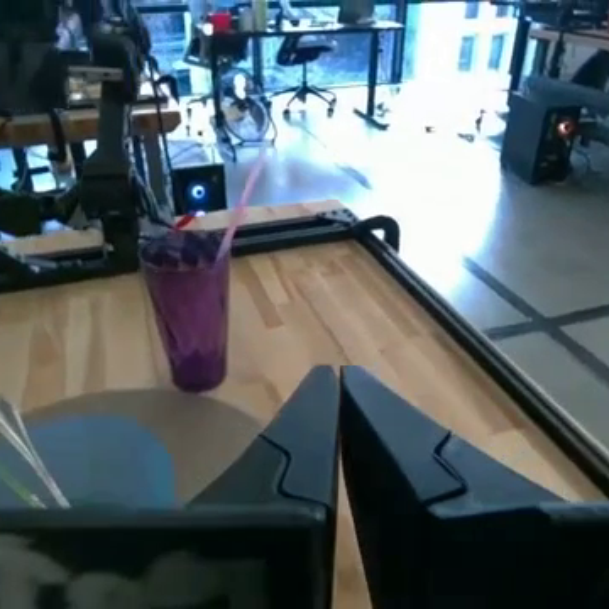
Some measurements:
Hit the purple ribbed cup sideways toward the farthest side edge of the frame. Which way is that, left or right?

right

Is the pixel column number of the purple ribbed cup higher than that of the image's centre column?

no

